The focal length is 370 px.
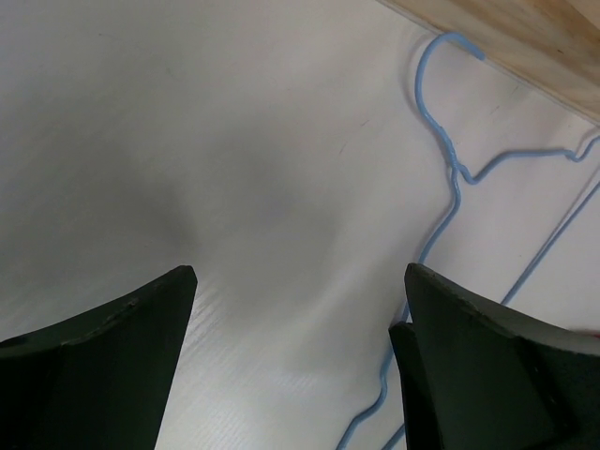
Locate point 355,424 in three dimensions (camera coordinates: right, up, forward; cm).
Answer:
(3.4, -12.2, 22.6)

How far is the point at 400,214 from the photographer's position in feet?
0.689

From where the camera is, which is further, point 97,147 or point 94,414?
point 97,147

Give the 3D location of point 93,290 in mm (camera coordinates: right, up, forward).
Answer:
(-78, -24, 136)

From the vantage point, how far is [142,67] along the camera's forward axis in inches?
5.07

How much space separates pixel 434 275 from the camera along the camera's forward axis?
12.7 centimetres

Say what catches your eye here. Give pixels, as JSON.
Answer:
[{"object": "hanger", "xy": [455, 167]}]

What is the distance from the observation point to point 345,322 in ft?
0.675

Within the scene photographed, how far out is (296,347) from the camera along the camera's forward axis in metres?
0.191

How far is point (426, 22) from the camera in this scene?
18.6cm

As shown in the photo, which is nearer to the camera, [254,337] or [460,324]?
[460,324]

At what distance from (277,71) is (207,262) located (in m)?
0.085

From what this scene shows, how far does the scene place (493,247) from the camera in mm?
263

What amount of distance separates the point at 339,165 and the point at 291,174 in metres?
0.027

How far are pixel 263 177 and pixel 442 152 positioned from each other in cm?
11.5

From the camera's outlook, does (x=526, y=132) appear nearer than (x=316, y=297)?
No

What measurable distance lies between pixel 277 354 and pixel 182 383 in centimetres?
4.7

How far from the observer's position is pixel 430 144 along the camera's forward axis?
8.22 inches
